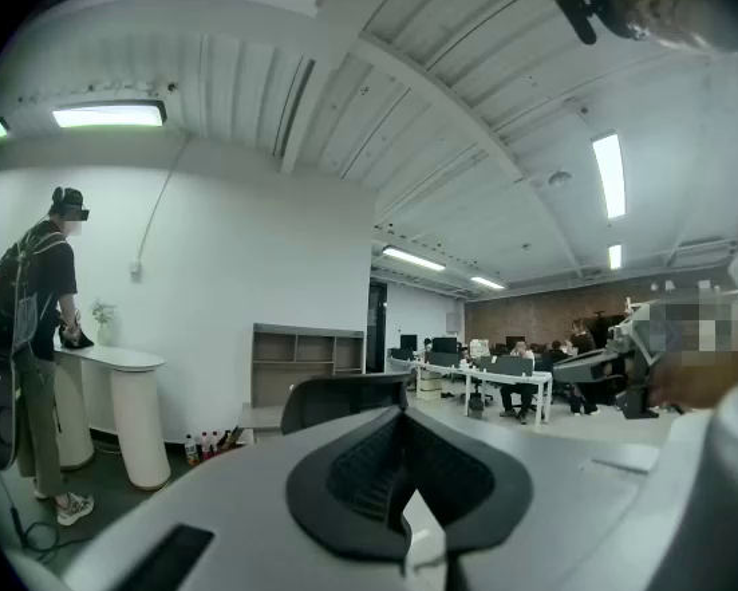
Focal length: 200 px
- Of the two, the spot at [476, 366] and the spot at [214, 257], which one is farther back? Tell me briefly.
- the spot at [476, 366]
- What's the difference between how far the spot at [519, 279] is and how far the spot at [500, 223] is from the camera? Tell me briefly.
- Roughly 6.3 ft.
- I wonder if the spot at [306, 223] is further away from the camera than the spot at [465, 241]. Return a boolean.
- false
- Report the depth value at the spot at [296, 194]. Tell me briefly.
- 6.1 ft or so.
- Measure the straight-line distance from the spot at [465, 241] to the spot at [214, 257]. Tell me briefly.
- ~11.4 ft
